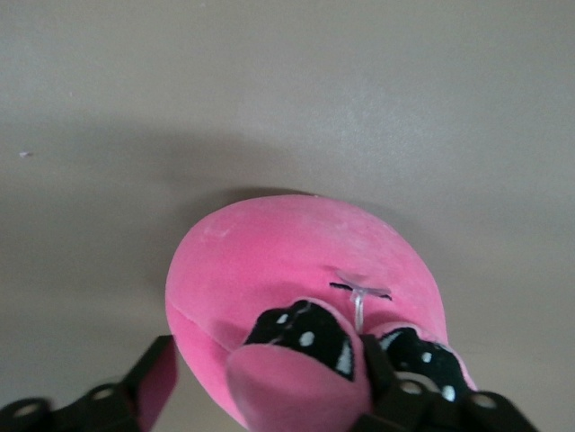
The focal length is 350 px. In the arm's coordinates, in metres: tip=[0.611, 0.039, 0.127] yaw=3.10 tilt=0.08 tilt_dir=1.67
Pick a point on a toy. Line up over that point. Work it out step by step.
Toy: at (280, 279)
Going straight down, the gripper lands at: (266, 344)
Gap right in the image ~ 0.006 m
Gap up in the image ~ 0.018 m
Image right, in the arm's axes = (cos(yaw), sin(yaw)) = (cos(3.10), sin(3.10)) = (-0.999, 0.042)
Image up, in the arm's axes = (-sin(yaw), cos(yaw)) = (-0.042, -0.999)
Move = gap right * image right + gap up * image up = 0.006 * (-0.999, 0.042) + 0.018 * (-0.042, -0.999) = (-0.007, -0.018) m
New position = tip + move = (0.611, 0.039) + (-0.007, -0.018) = (0.604, 0.021) m
Distance to move = sqrt((-0.007)**2 + (-0.018)**2) = 0.019 m
Lined up before the move (within 0.02 m)? 0.019 < 0.02, so yes
